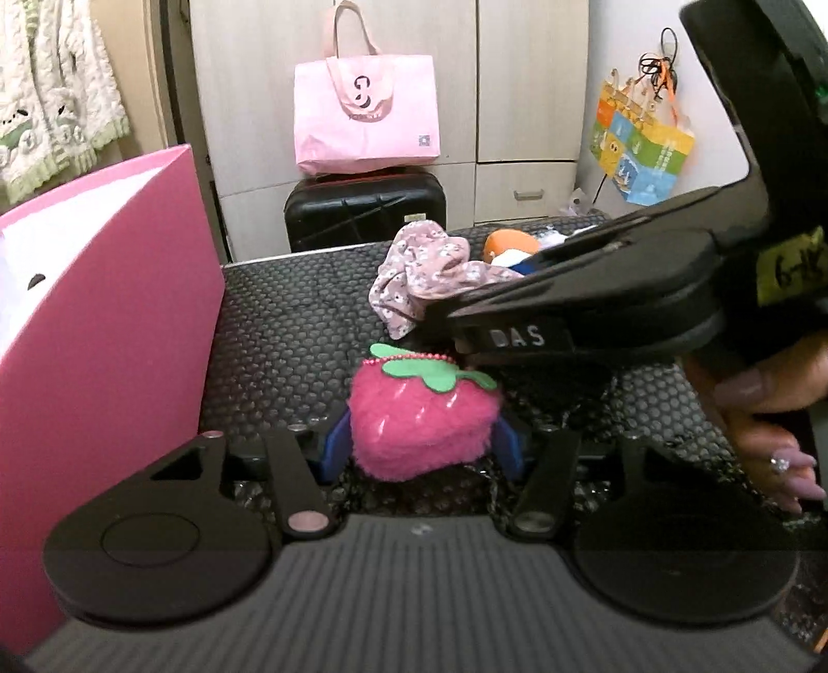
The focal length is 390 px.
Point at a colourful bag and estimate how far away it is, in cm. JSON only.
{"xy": [642, 150], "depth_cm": 62.4}
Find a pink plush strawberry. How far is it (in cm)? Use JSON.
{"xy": [419, 414], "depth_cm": 12.7}
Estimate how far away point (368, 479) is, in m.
0.150
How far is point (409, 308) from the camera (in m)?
0.195
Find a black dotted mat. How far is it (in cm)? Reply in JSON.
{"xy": [290, 332], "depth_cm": 22.4}
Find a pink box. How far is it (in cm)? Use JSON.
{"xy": [104, 321], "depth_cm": 9.6}
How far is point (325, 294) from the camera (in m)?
0.255
